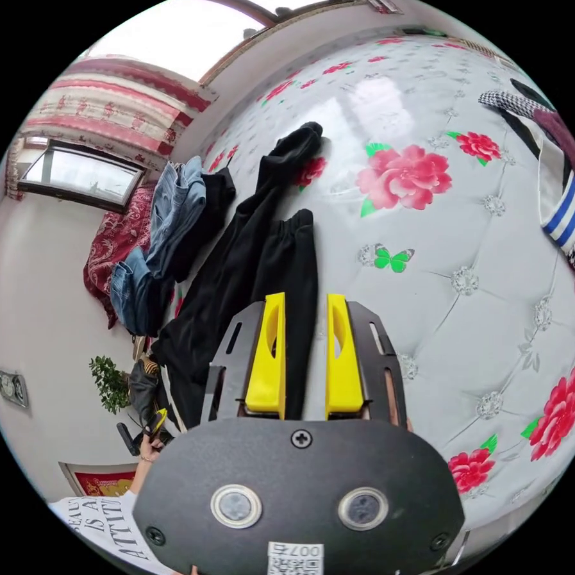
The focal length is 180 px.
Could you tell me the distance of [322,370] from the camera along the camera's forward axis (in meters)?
0.229

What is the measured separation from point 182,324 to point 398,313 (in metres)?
0.600

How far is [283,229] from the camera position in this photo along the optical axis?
32.9 centimetres

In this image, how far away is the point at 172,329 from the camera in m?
0.558

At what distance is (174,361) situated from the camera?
491 millimetres

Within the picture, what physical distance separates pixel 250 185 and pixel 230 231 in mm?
166

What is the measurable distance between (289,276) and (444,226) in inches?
9.38

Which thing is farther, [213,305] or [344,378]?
[213,305]

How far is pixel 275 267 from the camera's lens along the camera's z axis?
0.317 m

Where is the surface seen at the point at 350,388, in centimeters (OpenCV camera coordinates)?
(2.4, 3.8, 5.9)

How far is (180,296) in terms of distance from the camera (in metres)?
0.675

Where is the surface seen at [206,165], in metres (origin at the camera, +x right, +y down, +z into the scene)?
(-0.544, -0.817, 0.981)

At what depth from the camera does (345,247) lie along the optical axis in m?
0.251

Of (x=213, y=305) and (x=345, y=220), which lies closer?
(x=345, y=220)

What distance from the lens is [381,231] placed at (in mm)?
220

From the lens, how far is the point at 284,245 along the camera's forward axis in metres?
0.311

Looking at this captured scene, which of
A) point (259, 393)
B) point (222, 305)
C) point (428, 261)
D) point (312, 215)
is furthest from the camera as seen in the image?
point (222, 305)

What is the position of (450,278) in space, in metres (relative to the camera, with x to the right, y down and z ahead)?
(0.184, -0.014, 0.153)

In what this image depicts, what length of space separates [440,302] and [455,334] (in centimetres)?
4.0

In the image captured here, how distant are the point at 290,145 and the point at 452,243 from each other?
363 millimetres

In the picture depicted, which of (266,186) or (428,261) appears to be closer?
(428,261)

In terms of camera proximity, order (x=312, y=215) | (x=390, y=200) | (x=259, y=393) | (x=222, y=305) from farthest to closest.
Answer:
(x=222, y=305), (x=312, y=215), (x=390, y=200), (x=259, y=393)

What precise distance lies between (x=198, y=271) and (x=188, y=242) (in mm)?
101
